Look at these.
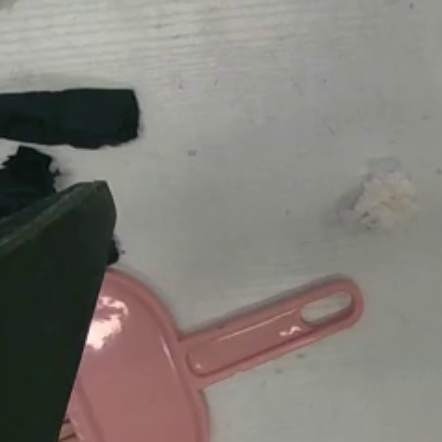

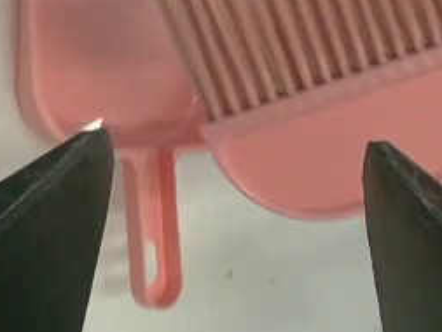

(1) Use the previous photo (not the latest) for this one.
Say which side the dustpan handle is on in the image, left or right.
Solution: Right.
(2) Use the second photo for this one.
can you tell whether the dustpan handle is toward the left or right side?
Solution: Left.
